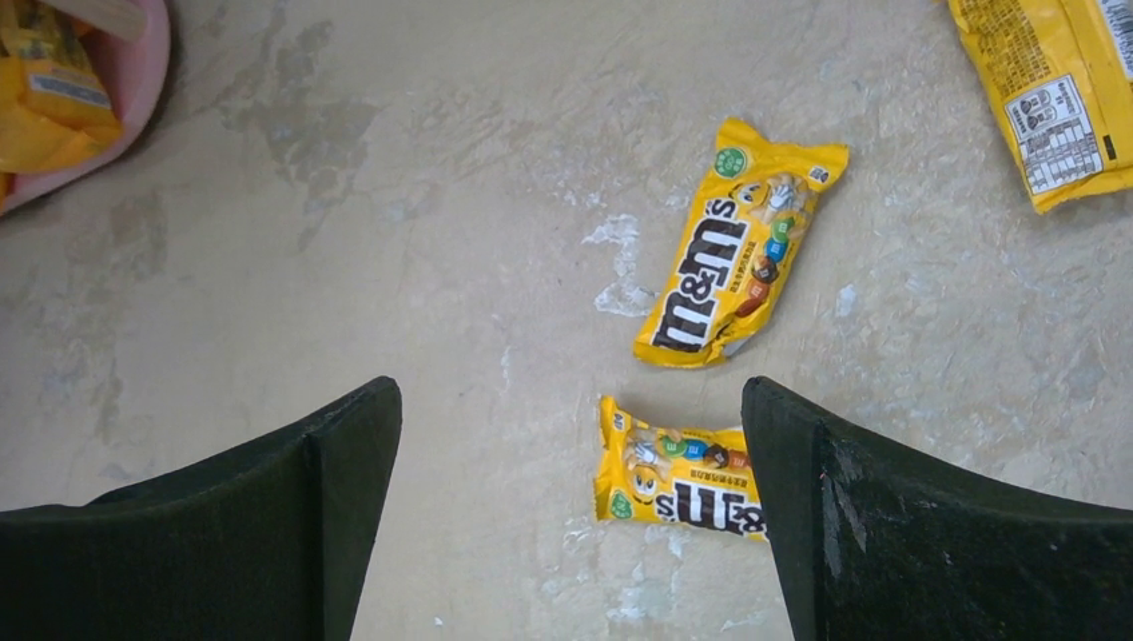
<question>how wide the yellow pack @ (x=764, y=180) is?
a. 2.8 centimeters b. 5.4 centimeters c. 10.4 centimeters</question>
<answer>b. 5.4 centimeters</answer>
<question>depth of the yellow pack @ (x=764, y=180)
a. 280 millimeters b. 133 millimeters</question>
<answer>a. 280 millimeters</answer>
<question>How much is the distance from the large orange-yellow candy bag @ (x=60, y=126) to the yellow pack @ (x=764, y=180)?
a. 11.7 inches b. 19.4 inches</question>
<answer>b. 19.4 inches</answer>
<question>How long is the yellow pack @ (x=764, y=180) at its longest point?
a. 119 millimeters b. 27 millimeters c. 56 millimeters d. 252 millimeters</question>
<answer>a. 119 millimeters</answer>
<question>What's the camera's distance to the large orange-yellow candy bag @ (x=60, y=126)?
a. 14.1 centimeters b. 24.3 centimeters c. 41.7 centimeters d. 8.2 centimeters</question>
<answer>c. 41.7 centimeters</answer>
